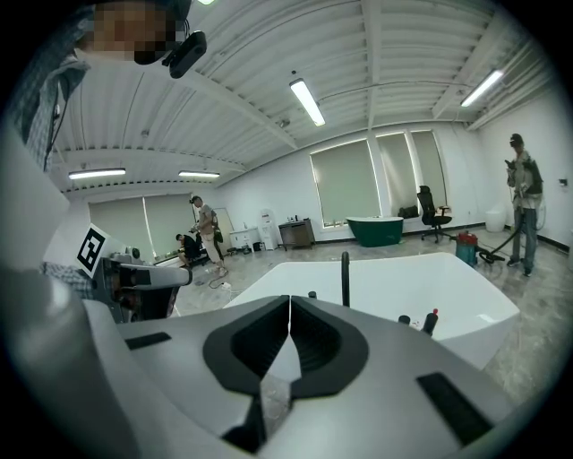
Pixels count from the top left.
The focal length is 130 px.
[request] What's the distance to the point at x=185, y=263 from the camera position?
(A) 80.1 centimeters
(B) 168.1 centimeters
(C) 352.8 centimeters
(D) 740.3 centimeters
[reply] (C)
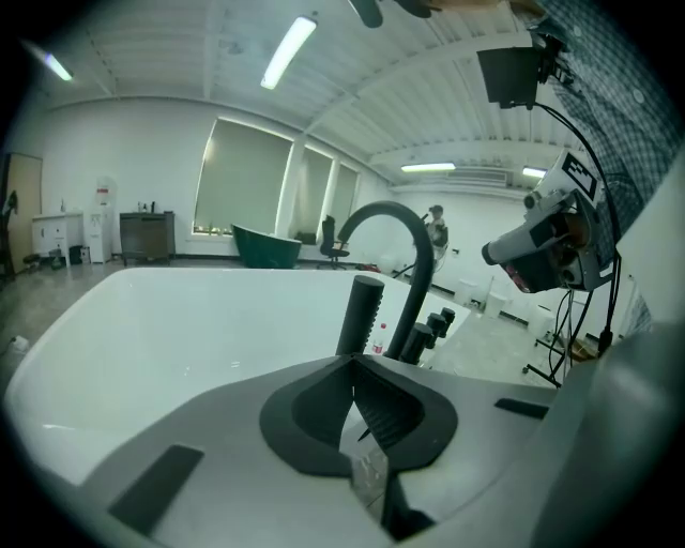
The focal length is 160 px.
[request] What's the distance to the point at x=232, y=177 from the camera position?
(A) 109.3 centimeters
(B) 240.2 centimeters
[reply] (B)
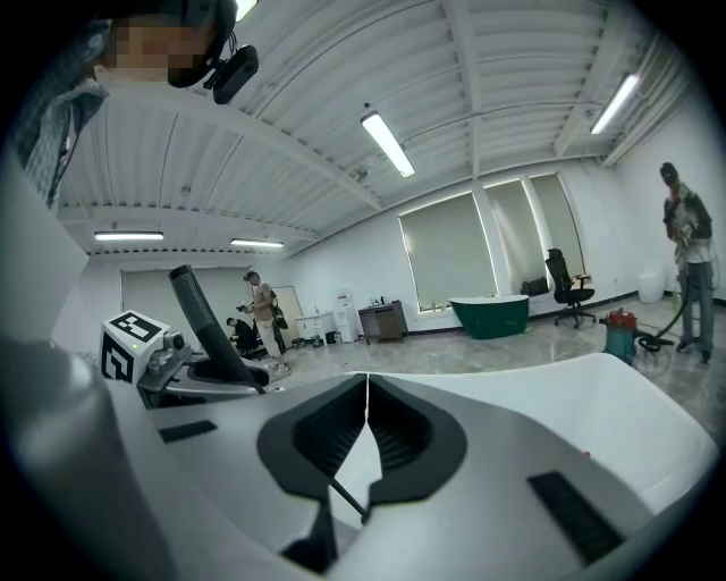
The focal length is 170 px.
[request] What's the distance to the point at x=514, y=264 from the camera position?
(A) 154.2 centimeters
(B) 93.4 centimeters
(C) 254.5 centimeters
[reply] (C)
